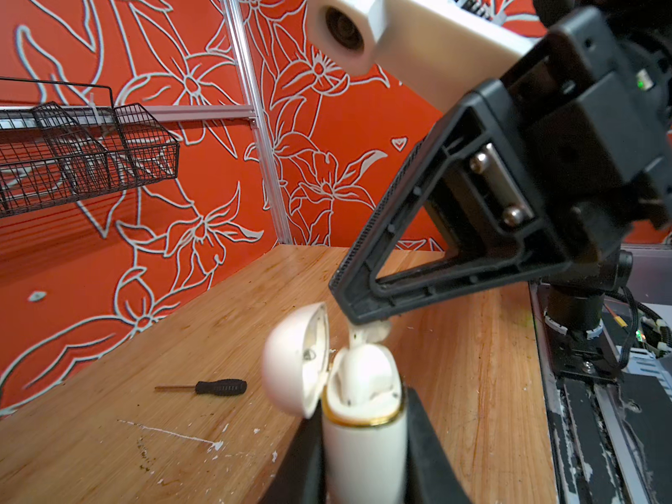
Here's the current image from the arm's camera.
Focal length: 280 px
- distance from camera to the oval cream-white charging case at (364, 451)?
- 6.5 cm
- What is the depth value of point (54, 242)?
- 53.9 cm
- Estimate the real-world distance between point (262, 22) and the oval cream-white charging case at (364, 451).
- 96.9 cm
